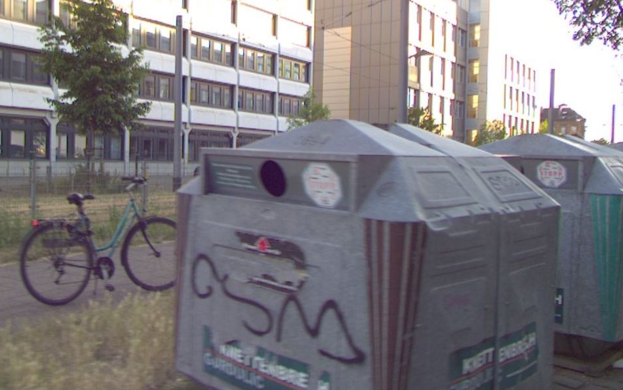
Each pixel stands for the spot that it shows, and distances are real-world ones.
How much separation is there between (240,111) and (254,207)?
157 ft

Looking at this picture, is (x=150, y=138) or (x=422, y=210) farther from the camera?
(x=150, y=138)

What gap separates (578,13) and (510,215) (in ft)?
39.6

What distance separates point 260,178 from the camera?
10.6 feet

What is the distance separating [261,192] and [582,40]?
43.5 ft

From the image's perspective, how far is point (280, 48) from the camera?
55.3 m

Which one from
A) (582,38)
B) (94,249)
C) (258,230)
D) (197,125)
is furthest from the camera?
(197,125)

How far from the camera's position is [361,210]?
9.12 ft

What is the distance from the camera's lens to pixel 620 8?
13104 millimetres

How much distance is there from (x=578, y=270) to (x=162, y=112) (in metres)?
39.6

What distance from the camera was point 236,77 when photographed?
4971cm

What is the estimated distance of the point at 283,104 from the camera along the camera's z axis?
56.8 metres

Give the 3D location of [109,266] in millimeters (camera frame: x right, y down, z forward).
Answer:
(-1852, 644, 5792)

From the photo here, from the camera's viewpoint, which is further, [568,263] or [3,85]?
[3,85]

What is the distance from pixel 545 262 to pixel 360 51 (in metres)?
72.8

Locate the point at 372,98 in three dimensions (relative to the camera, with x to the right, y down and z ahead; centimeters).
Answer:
(654, -1049, 7536)

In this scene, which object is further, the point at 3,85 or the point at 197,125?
the point at 197,125

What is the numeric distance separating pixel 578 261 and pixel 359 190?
9.09ft

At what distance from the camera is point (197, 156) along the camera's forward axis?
46541 mm

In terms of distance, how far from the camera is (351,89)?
251 ft

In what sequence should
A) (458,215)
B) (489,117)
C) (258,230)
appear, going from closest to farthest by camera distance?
(458,215)
(258,230)
(489,117)

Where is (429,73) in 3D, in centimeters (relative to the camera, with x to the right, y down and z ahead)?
(1341, -1376, 7984)

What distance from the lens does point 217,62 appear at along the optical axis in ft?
157
